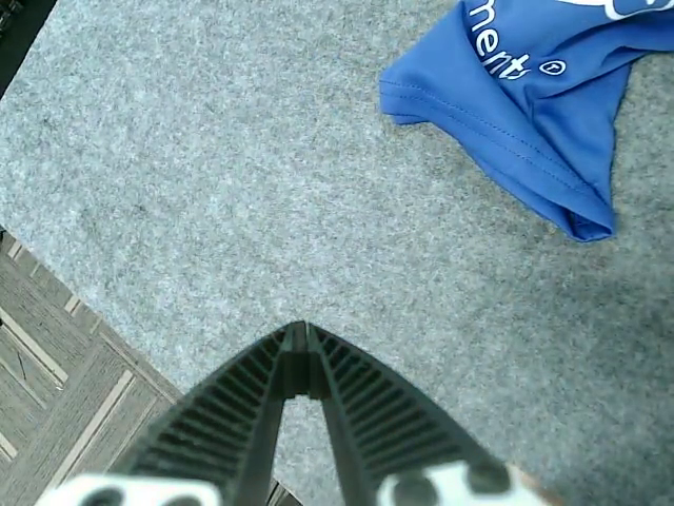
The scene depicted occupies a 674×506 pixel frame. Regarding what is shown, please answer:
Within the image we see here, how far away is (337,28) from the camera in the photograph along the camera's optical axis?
29.6 cm

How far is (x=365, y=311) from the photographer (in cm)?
27.6

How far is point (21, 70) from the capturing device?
0.361 m

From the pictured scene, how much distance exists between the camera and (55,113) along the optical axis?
34.8 cm

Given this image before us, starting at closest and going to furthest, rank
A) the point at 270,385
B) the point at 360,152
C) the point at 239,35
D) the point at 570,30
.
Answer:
the point at 270,385 → the point at 570,30 → the point at 360,152 → the point at 239,35

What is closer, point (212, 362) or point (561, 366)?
point (561, 366)

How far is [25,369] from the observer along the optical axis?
3.759 feet

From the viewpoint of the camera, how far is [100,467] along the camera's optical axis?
1.078 meters

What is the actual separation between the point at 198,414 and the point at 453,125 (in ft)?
0.677

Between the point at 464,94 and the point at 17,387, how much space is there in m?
1.295

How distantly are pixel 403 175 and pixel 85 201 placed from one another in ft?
0.732

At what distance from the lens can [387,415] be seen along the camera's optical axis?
0.094 m

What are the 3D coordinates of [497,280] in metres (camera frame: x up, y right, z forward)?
(-0.014, 0.088, 0.257)

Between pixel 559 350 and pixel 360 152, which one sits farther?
pixel 360 152

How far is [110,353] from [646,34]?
114.5 cm

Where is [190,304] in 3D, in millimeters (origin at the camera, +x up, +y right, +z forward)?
(-32, -94, 308)

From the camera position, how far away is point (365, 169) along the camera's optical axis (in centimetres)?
28.3

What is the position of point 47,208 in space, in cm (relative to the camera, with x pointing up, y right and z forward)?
(3.3, -20.6, 34.3)

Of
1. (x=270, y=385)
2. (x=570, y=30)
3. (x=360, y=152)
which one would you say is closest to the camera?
(x=270, y=385)

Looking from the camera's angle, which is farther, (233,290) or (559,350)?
(233,290)

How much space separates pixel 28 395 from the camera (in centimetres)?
113.8

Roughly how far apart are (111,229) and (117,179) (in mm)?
35

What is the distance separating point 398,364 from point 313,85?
0.176m
